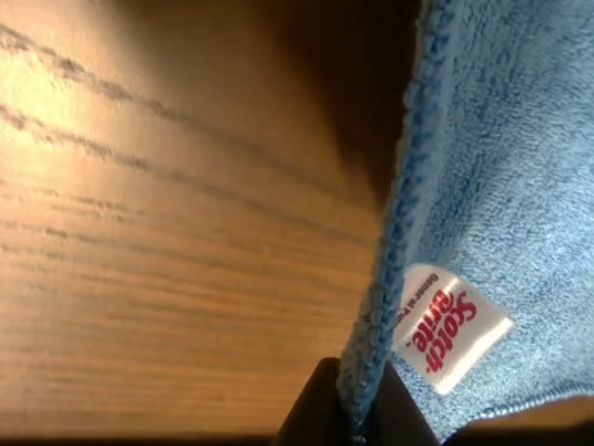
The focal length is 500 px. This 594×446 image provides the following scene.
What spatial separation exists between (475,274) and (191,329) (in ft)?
0.252

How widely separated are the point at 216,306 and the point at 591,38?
0.107 meters

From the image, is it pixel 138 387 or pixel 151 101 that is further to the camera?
pixel 138 387

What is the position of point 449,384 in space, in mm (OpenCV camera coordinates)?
(40, 43, 129)

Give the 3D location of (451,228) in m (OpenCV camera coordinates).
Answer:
(0.034, 0.001, 0.105)

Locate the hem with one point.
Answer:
(391,295)

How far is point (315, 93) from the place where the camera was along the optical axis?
0.315ft

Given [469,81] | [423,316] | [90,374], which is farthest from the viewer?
[90,374]

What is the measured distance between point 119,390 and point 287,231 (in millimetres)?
76

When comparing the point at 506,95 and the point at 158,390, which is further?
the point at 158,390

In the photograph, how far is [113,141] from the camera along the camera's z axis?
0.096 metres

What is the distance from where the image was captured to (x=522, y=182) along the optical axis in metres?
0.103

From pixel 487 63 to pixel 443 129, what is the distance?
0.047 feet

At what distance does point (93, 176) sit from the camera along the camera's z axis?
0.328 feet

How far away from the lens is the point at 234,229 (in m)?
0.117

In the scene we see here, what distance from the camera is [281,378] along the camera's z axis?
0.169 metres

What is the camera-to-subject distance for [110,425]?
0.544 ft

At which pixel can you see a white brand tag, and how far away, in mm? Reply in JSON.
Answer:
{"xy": [446, 329], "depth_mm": 119}

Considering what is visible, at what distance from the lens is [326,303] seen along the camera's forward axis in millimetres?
144
